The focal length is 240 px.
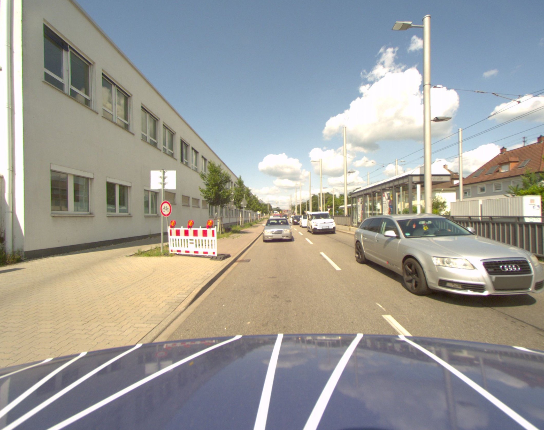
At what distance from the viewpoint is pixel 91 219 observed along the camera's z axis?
1057cm

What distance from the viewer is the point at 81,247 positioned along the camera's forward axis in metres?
10.0

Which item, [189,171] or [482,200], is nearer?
[189,171]

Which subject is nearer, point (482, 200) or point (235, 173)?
point (482, 200)

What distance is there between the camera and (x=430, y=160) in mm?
8782

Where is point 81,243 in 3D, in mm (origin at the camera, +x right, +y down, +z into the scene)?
(-7831, 1172, 10033)

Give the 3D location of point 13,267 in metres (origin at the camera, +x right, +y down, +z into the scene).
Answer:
(-7.66, 1.56, 7.32)

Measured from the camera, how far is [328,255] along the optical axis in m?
9.36

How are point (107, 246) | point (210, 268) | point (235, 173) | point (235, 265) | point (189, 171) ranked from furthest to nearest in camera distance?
point (235, 173), point (189, 171), point (107, 246), point (235, 265), point (210, 268)

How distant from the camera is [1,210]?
7768 mm

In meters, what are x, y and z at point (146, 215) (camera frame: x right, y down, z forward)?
(-7.92, 0.00, 15.29)

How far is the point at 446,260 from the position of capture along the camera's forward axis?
13.0ft

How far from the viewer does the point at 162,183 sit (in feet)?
31.2

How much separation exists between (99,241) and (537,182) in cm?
4133

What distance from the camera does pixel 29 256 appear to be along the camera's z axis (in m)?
7.97

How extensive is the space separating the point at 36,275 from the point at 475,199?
1933 inches

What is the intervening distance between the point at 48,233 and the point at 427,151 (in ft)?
46.6

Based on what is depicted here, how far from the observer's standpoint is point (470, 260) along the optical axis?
156 inches

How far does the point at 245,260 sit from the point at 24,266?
688 cm

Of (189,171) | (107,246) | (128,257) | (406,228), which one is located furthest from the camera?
(189,171)

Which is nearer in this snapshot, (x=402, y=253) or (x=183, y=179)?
(x=402, y=253)

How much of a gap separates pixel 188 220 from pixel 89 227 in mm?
11663

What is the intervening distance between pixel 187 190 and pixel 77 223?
40.4ft
